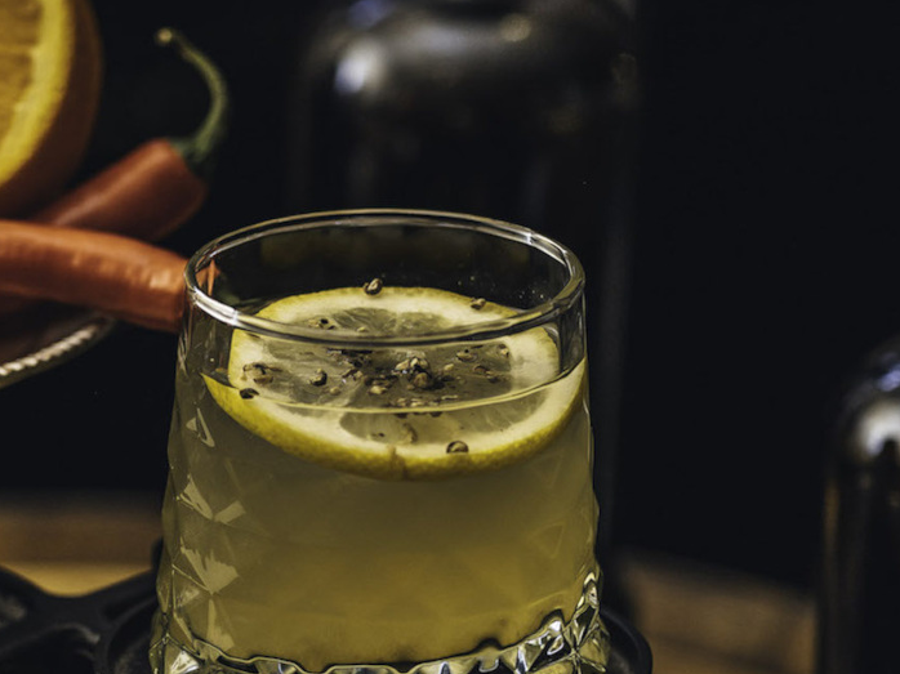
approx. length of the lemon slice garnish	6.7 cm
the lemon slice garnish at (x=400, y=384) ↔ the amber glass bottle at (x=489, y=53) distance	29.3 cm
